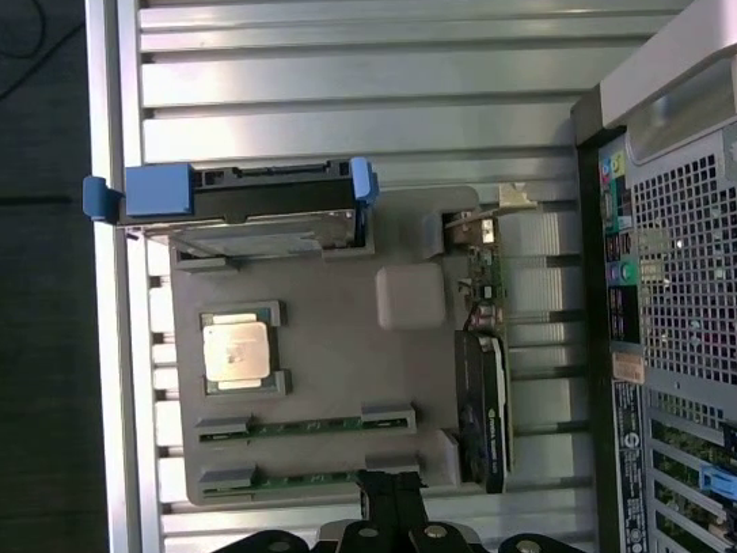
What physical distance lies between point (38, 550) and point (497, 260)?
1.34m

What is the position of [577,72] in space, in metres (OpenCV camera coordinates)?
(0.152, -0.148, 0.392)

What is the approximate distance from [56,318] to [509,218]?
1.16m

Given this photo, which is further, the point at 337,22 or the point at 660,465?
the point at 337,22

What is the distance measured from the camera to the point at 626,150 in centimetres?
33.5

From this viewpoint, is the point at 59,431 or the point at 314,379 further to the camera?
the point at 59,431

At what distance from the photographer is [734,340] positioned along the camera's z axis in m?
0.25

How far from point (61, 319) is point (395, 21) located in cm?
111.5

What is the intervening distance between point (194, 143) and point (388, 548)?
1.122 feet

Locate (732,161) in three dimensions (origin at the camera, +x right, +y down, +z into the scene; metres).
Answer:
(0.166, -0.053, 0.244)

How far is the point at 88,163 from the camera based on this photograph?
1.22m

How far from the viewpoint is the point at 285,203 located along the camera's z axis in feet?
0.73

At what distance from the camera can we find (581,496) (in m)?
0.38

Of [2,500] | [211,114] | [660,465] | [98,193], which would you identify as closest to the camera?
[98,193]

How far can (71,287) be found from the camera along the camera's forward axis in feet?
3.94

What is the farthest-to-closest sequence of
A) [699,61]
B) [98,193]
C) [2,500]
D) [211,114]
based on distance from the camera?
[2,500] → [211,114] → [699,61] → [98,193]

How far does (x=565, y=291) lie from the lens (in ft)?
1.26

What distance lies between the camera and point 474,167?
38.7cm

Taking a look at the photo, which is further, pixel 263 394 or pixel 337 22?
pixel 337 22

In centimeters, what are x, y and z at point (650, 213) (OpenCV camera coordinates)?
(16.7, -3.7, 31.6)

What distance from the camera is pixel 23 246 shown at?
47.53 inches

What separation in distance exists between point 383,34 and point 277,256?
0.18 meters

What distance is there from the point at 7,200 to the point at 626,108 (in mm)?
1334
